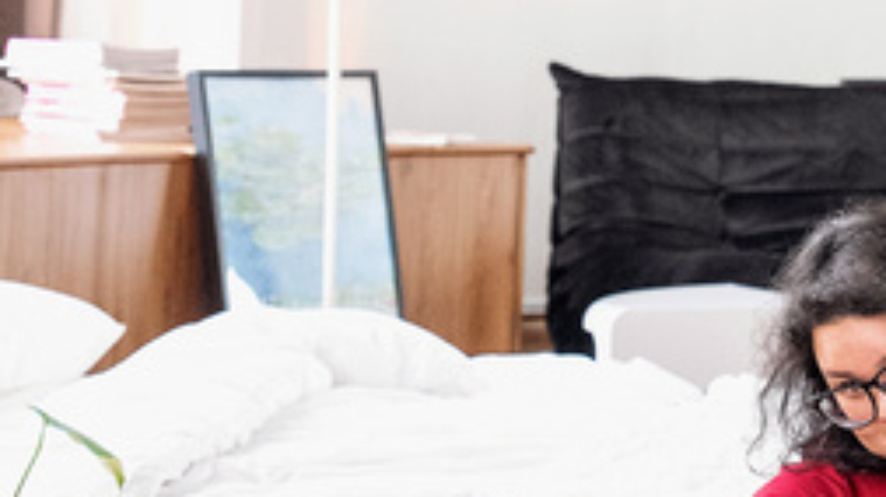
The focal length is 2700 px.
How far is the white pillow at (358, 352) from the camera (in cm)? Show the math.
Edges: (243, 311), (473, 384)
Real span ≈ 38.2 cm
Span in pixels = √((473 − 243)² + (384 − 311)²) = 241 px
Distance = focal length × real span / span in pixels = 2700 × 38.2 / 241 = 428.0 cm
